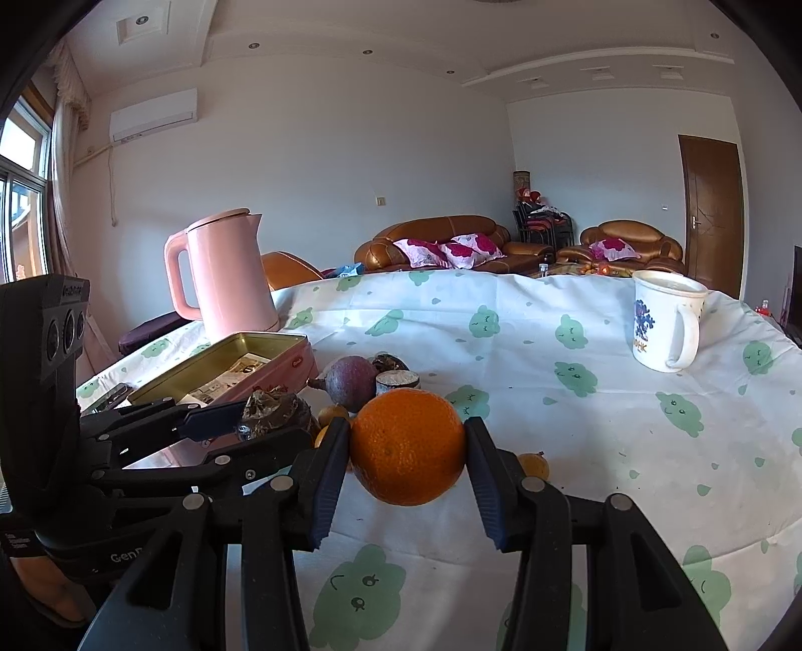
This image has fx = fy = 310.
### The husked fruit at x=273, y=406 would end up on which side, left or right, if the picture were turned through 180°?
right

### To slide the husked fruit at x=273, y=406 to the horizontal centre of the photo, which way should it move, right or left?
right

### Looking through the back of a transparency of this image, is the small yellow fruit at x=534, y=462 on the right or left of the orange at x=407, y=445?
left

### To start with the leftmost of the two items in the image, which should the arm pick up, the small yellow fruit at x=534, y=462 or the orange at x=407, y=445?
the orange

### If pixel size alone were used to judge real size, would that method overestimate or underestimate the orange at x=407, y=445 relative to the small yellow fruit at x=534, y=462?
overestimate

